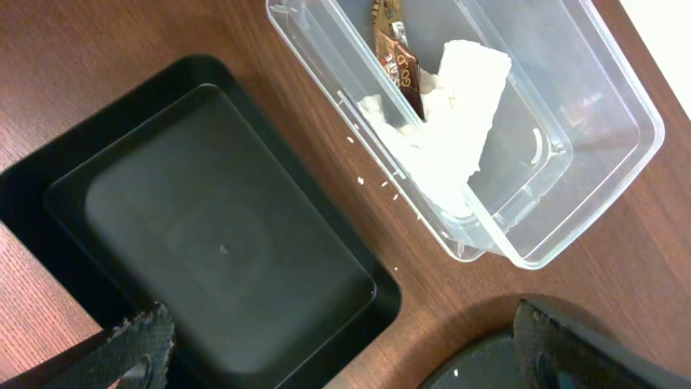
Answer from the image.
fingertip-to-shallow black tray at <216, 238> distance: 24 cm
